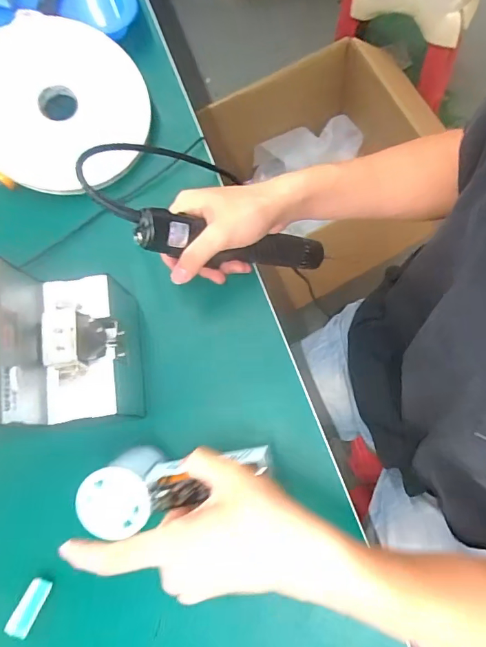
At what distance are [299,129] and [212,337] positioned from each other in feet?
2.994

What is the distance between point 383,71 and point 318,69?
0.605 ft

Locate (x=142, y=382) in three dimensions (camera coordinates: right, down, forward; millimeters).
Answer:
(-97, 59, 461)

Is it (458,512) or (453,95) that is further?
(453,95)

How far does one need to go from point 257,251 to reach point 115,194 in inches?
7.14

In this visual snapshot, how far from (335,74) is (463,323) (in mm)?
963

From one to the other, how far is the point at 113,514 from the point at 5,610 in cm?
17.3

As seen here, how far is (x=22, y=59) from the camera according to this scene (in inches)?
19.57

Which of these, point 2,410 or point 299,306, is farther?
point 299,306

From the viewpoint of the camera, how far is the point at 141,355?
1.522 ft

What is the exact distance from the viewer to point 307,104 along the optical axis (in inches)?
44.17

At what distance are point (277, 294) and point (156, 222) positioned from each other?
1.971 feet

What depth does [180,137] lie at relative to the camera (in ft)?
1.751

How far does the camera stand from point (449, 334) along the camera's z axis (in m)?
0.340

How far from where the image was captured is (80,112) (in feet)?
1.681

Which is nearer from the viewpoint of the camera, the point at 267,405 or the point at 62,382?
the point at 62,382

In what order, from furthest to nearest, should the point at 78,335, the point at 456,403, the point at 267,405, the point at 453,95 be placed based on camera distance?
the point at 453,95, the point at 267,405, the point at 78,335, the point at 456,403

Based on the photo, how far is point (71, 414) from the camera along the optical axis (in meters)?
0.380

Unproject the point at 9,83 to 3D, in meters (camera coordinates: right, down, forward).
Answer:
(-0.236, -0.247, 0.498)

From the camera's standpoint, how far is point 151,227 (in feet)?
1.328

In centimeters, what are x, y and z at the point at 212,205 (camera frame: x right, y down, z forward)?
(-2.5, -10.5, 40.3)

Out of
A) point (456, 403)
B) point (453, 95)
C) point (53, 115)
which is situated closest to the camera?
point (456, 403)

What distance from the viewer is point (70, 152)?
512mm
